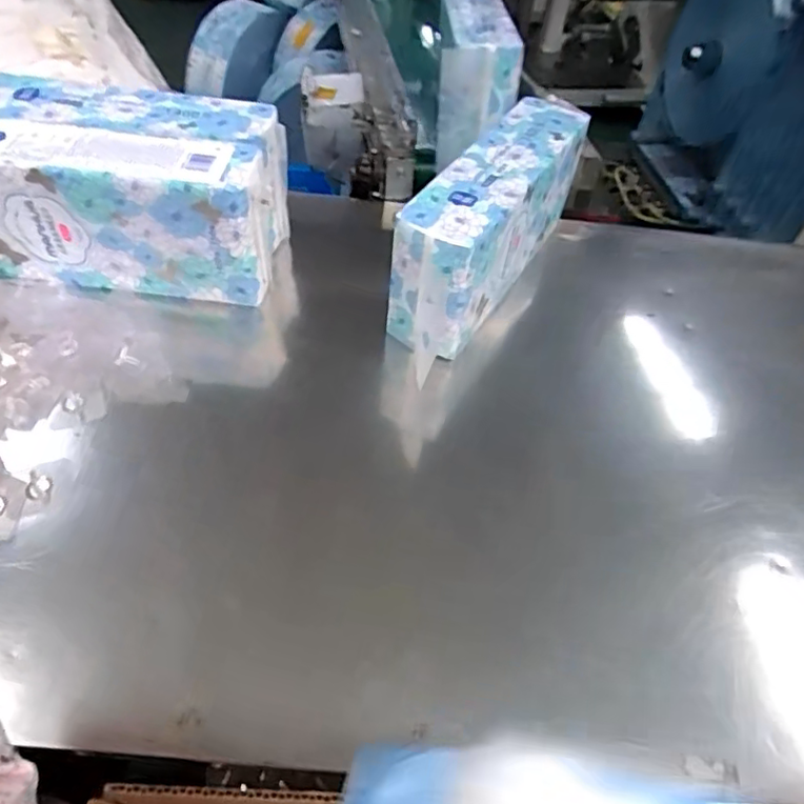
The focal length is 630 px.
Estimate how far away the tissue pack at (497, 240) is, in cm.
75.0
